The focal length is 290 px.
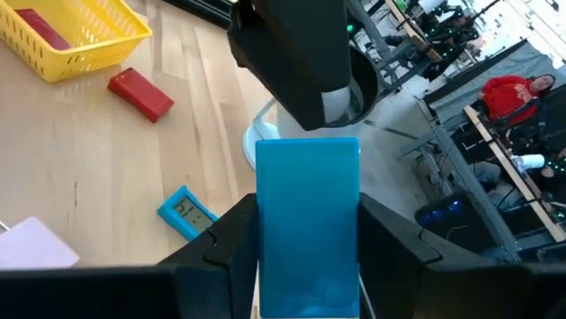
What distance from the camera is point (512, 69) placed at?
3.40 meters

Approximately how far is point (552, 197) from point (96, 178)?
3246 millimetres

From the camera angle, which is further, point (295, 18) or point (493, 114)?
point (493, 114)

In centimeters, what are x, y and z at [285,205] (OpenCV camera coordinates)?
(0.1, 1.5, 9.2)

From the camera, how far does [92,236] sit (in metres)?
0.23

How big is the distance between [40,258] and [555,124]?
343.6 cm

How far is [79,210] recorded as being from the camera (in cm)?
23.9

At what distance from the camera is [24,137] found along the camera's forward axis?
0.24 meters

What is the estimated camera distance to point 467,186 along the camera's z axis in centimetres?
255.0

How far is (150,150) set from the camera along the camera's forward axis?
311 mm

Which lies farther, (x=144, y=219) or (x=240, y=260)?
(x=144, y=219)

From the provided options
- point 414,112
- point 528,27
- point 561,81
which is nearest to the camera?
point 561,81

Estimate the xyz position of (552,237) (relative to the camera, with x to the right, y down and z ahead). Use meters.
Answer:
(2.152, 0.637, 2.265)

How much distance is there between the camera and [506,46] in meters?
3.42

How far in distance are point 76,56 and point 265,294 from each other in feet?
0.92

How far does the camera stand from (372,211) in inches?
3.41

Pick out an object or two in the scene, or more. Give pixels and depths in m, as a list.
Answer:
- flat teal rectangular plastic block [308, 226]: 0.093 m

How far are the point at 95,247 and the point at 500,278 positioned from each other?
272 millimetres
